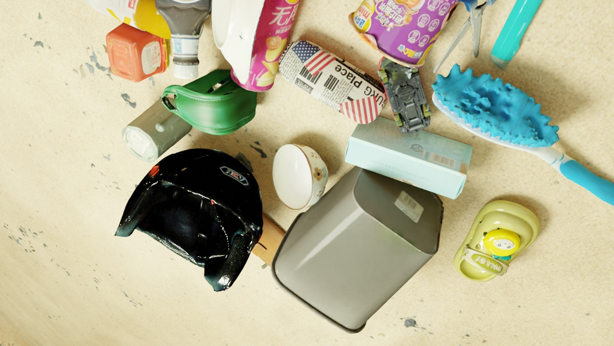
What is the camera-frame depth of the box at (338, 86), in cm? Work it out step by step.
Edge pixels: (284, 51), (381, 110)
Physical size across the view ≈ 16.1 cm
Size in pixels = √((381 - 284)² + (110 - 51)²) = 114 px
Focal length ≈ 440 px
Distance = focal length × physical size / size in pixels = 440 × 16.1 / 114 = 62.1 cm
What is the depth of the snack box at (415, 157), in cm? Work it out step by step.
Edge pixels: (349, 137), (466, 177)
Physical size across the view ≈ 18.2 cm
Size in pixels = √((466 - 349)² + (177 - 137)²) = 124 px
Distance = focal length × physical size / size in pixels = 440 × 18.2 / 124 = 64.6 cm
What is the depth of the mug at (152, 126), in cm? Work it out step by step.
Edge pixels: (130, 152), (176, 114)
Physical size across the view ≈ 10.9 cm
Size in pixels = √((176 - 130)² + (152 - 114)²) = 60 px
Distance = focal length × physical size / size in pixels = 440 × 10.9 / 60 = 79.9 cm
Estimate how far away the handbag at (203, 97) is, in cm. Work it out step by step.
Edge pixels: (161, 100), (256, 100)
Physical size across the view ≈ 15.1 cm
Size in pixels = 256 - 161 = 95 px
Distance = focal length × physical size / size in pixels = 440 × 15.1 / 95 = 69.9 cm
